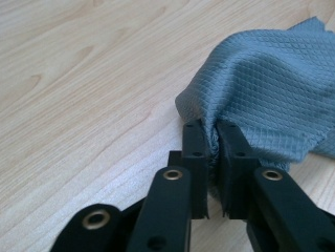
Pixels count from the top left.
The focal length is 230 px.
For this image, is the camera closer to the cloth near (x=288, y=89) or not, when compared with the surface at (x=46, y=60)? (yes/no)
yes
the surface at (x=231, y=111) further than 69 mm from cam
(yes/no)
yes
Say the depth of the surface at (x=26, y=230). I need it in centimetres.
That's 13.8 cm.
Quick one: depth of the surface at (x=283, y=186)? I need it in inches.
2.5 in.
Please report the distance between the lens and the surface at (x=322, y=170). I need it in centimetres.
Close to 13.2 cm.
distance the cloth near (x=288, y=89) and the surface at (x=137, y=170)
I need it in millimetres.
Just about 99 mm.
